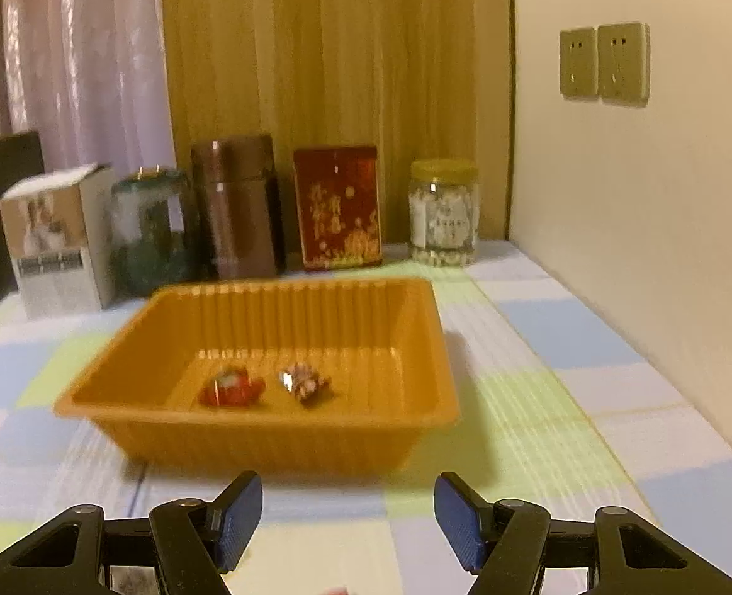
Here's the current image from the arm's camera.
**Question:** In three-dimensional space, how far apart are the spot at (73,312) and the spot at (101,78)? Round it.
**Answer:** 111 cm.

**Question:** What's the camera's distance to the spot at (668,510)? Round it.
**Answer:** 24 cm.

**Question:** How much larger is the depth of the spot at (515,242) than that of the spot at (585,546)? Round it.
**Answer:** 65 cm.

**Question:** Given 60 cm, is the spot at (82,148) nearer the camera than that?
**Answer:** No.

**Question:** Let me know the depth of the spot at (101,78). Round it.
**Answer:** 124 cm.

**Question:** The spot at (73,312) is how far from the camera? Round it.
**Answer:** 55 cm.

**Question:** distance from camera to the spot at (663,448)? Round it.
**Answer:** 30 cm.

**Question:** How distant is the spot at (663,448) from the spot at (585,546)? Round it.
**Answer:** 30 cm.

